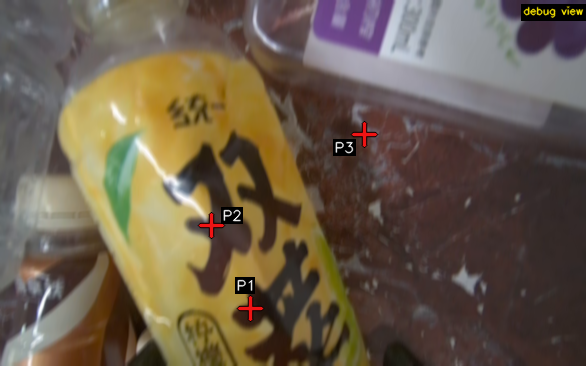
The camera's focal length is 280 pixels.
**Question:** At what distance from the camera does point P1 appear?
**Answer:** around 61 millimeters

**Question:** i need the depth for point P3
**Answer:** around 115 millimeters

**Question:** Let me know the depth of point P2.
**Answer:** around 56 millimeters

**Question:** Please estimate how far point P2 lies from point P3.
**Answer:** around 79 millimeters

